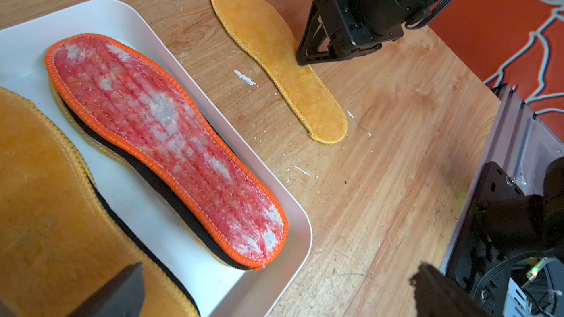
What's the forward offset of the white tray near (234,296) from the fingertips along the tool axis? Answer in millimeters. No need to be exact. Write numbers in words.
seventy-one millimetres
vertical distance from gripper axis to the mottled red-white insole near (124,96) (gripper frame)? Answer in millimeters. No need to be exact. Write numbers in words.
eight millimetres up
whats the distance to the amber insole near (3,210) from the gripper fingers
Answer in millimeters. No need to be exact. Write numbers in words.
one hundred seventy-one millimetres
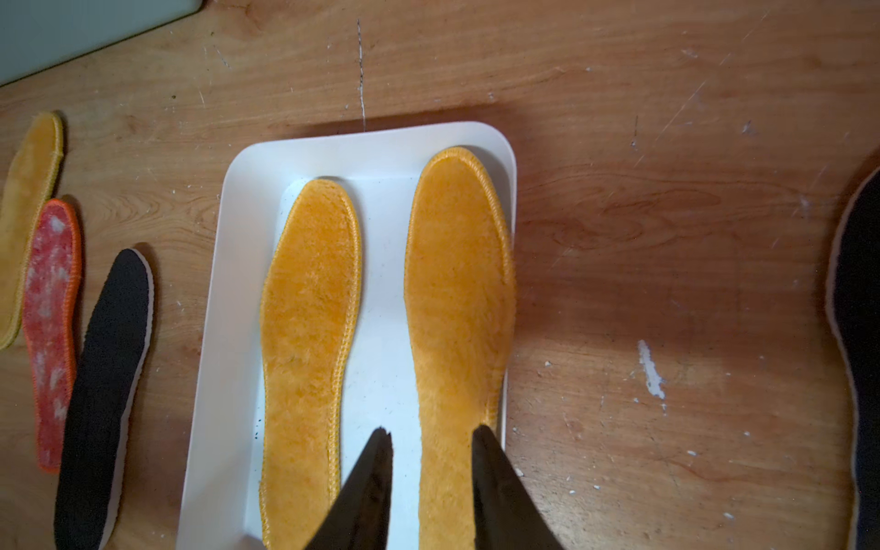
What's the forward offset of the yellow insole near (310,304) from the fingertips along the tool axis? Answer in millimeters. No need to be exact. Write numbers in words.
one hundred fourteen millimetres
whats the distance to the thin black foam insole near (120,323) from the gripper fingers
Answer in millimeters. No need to be exact. Write numbers in words.
three hundred twenty-five millimetres
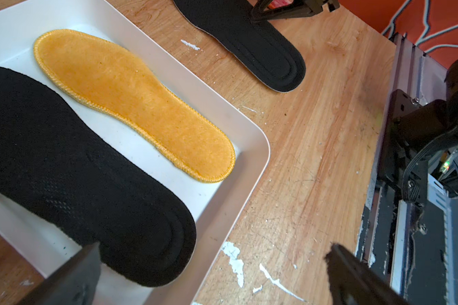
What's the forward offset of the black insole near (22,142) from the fingertips along the tool axis? Answer in millimeters. No need to be exact. Write numbers in words.
ninety-one millimetres
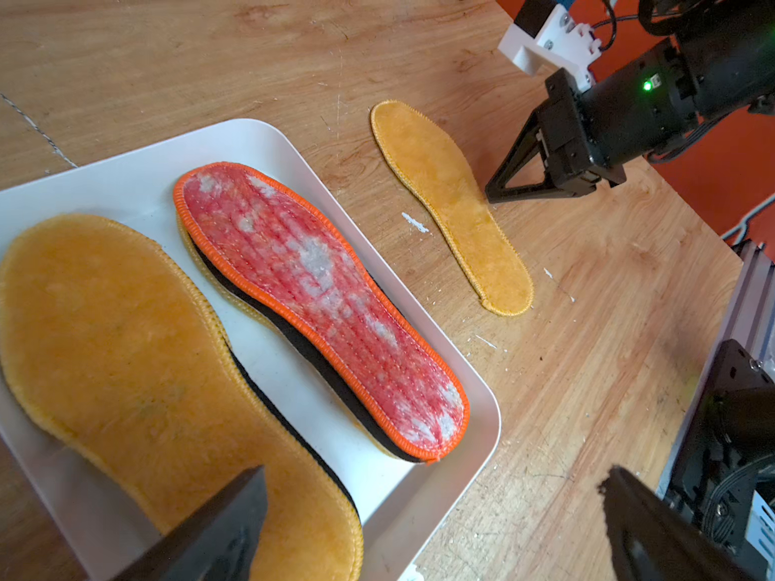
What's the forward offset of the amber insole near (121,371) from the fingertips along the tool axis? Answer in millimeters. No need to be exact. Write numbers in words.
sixty-five millimetres
